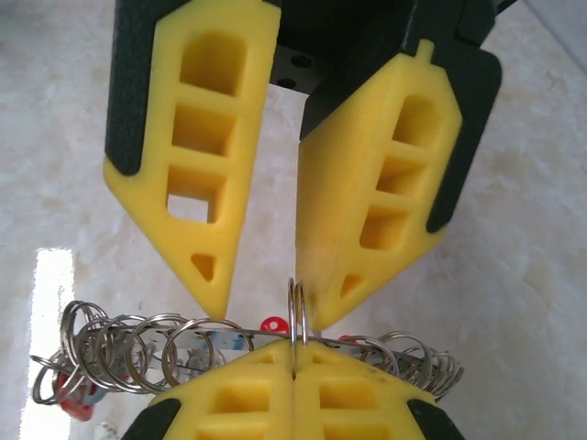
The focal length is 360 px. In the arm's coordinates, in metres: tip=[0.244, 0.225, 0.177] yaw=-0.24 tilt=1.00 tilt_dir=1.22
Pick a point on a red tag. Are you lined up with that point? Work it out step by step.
Red tag: at (273, 324)
Spot straight below the gripper: (251, 407)
Gap right in the image ≈ 0.013 m
Gap up in the image ≈ 0.054 m
Image right, in the arm's axes = (cos(yaw), sin(yaw)) = (cos(-0.24), sin(-0.24)) = (0.971, -0.238)
Image up, in the arm's axes = (-sin(yaw), cos(yaw)) = (0.238, 0.971)
Move = gap right × image right + gap up × image up = 0.013 × (0.971, -0.238) + 0.054 × (0.238, 0.971) = (0.025, 0.049) m
New position = tip + move = (0.244, 0.225) + (0.025, 0.049) = (0.269, 0.274) m
Distance to move = √(0.025² + 0.049²) = 0.055 m
Lined up (within 0.02 m)? 0.055 ≥ 0.02, so no
